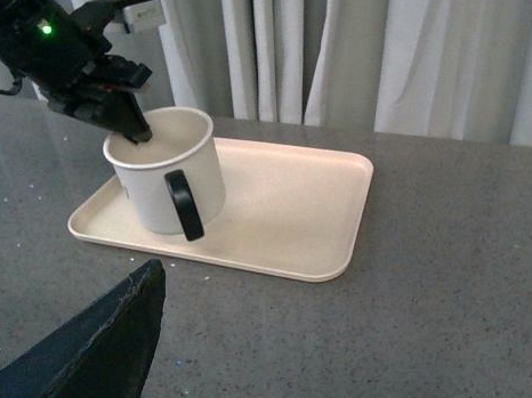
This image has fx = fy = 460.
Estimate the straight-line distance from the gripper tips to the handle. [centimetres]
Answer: 32.2
